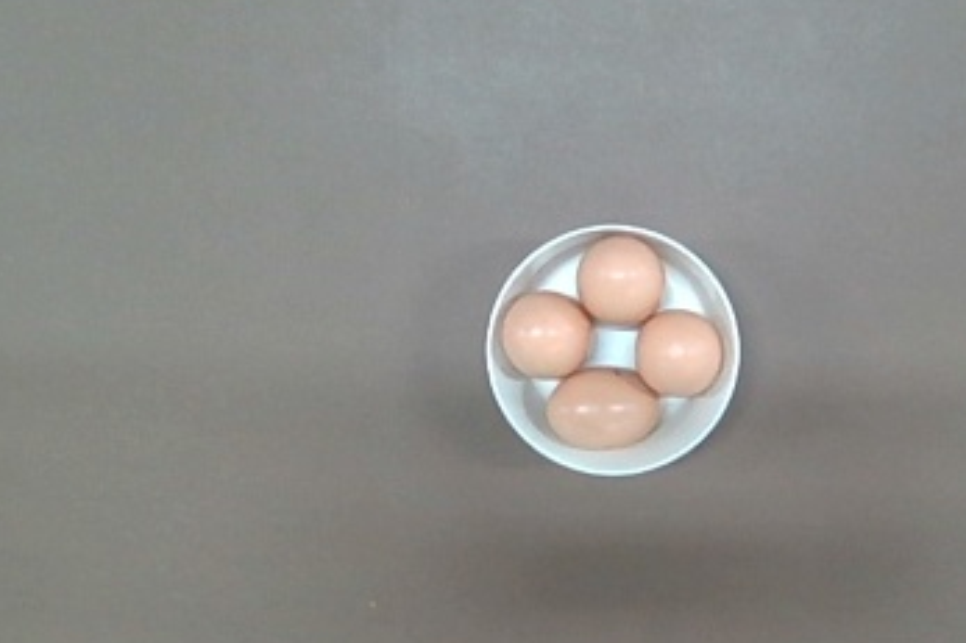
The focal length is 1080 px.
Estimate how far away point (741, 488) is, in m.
0.57
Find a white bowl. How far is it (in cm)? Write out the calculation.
Position in the image: (691, 285)
Endpoints: (485, 350), (739, 350)
Size in the image = 739 - 485 = 254 px
Real size ≈ 12.1 cm
Depth = focal length · real size / size in the image = 1080 · 12.1 / 254 = 51.4 cm
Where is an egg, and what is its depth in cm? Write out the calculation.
Position in the image: (622, 271)
Endpoints: (620, 235), (620, 324)
Size in the image = 324 - 235 = 89 px
Real size ≈ 4.1 cm
Depth = focal length · real size / size in the image = 1080 · 4.1 / 89 = 49.8 cm
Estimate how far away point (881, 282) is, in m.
0.54
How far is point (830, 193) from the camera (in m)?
0.54
